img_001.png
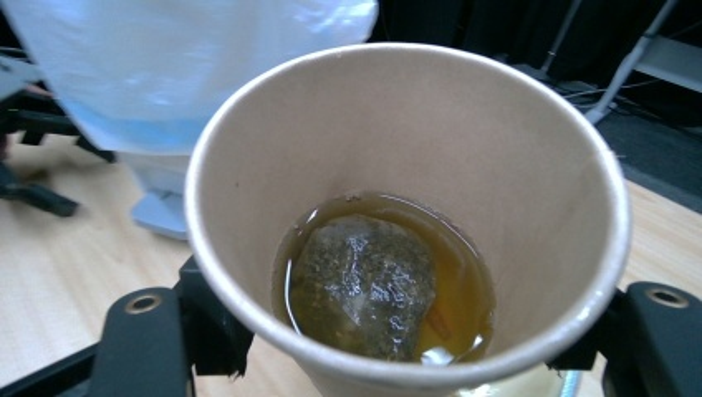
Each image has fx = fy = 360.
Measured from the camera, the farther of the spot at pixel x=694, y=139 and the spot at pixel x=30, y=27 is the spot at pixel x=694, y=139.
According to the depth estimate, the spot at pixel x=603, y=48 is one thousand eight hundred forty-three millimetres from the camera.
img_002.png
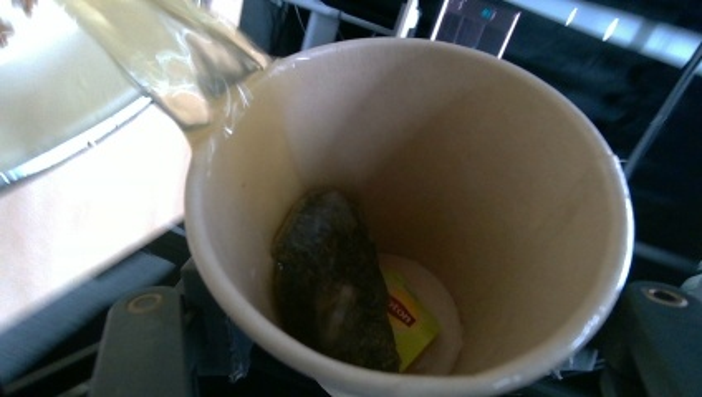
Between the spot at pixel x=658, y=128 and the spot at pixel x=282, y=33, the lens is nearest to the spot at pixel x=658, y=128.
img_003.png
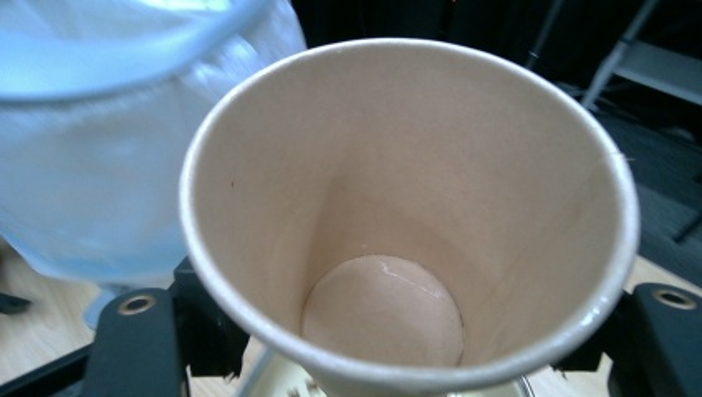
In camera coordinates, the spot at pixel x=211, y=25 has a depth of one hundred eighty-three millimetres.
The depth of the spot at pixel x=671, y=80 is one thousand four hundred eighty-eight millimetres.
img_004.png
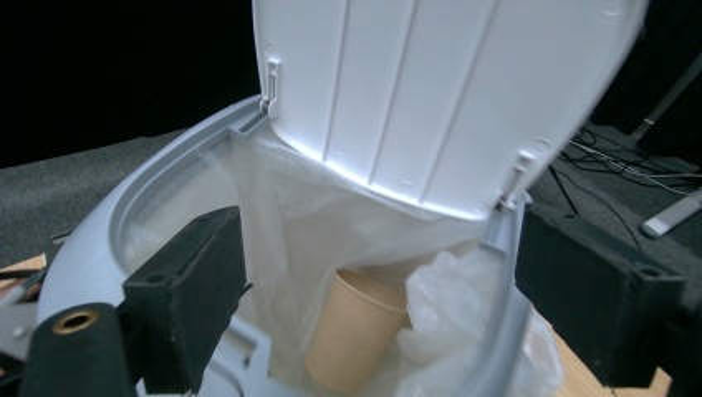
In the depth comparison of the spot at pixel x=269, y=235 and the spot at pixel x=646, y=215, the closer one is the spot at pixel x=269, y=235.
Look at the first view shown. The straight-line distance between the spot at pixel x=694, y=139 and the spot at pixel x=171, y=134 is two thousand three hundred three millimetres.
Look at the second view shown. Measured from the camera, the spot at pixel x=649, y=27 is one thousand five hundred fifty-nine millimetres away.
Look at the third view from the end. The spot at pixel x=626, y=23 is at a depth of one thousand five hundred seventy-three millimetres.
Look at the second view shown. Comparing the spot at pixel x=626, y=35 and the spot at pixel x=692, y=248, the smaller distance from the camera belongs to the spot at pixel x=626, y=35.
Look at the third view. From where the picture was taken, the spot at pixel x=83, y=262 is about two hundred sixteen millimetres away.
